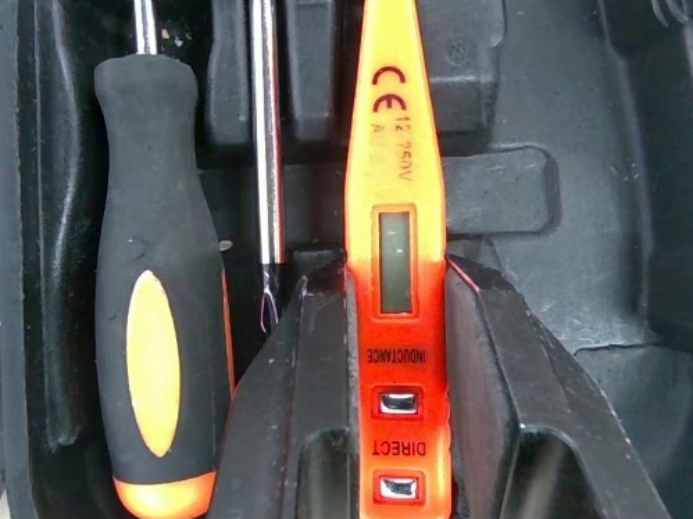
From the viewpoint of this photo, pixel x=45, y=371 is 94mm away.
Depth comparison of pixel x=184, y=300 and pixel x=603, y=428: the farther is pixel x=184, y=300.
The orange-and-black screwdriver at x=157, y=371 appears at a camera distance of 92mm.
Behind pixel x=61, y=378, at a greater camera distance, sits pixel x=556, y=326, by 20mm.
